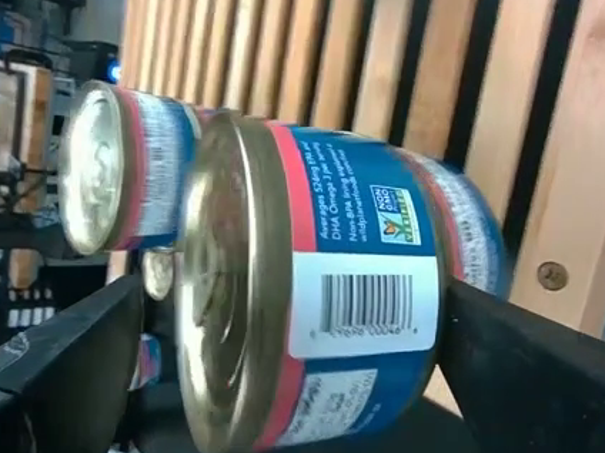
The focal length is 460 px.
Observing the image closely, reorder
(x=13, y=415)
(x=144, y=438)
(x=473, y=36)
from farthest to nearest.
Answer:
(x=144, y=438), (x=473, y=36), (x=13, y=415)

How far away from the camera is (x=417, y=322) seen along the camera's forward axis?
9.9 cm

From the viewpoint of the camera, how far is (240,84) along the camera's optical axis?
273 millimetres

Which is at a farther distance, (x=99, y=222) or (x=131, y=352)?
(x=99, y=222)

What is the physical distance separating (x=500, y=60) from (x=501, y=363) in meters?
0.117

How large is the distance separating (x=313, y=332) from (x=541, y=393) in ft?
0.124

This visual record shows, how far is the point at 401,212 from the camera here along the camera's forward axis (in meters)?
0.104

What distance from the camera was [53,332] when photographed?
7.1 cm

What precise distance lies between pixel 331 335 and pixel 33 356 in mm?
53

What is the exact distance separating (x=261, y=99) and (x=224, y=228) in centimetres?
16.9

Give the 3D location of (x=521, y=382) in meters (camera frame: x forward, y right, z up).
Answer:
(0.079, 0.035, -0.025)

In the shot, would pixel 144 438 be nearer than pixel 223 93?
No

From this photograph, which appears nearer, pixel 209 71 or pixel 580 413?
pixel 580 413

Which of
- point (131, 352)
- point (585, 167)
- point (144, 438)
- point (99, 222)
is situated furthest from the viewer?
point (144, 438)

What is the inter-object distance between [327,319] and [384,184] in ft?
0.111

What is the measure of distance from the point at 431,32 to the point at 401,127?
0.121 feet

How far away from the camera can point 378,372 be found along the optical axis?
97mm

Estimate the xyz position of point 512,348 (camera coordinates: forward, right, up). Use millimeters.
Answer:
(81, 35, -20)

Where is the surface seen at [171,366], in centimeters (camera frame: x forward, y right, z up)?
(67.4, -19.5, -20.9)

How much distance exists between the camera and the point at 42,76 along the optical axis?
1472 millimetres

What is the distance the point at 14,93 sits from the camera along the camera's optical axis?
165.9cm

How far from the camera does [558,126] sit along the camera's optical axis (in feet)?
0.493

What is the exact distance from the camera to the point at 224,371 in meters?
0.101
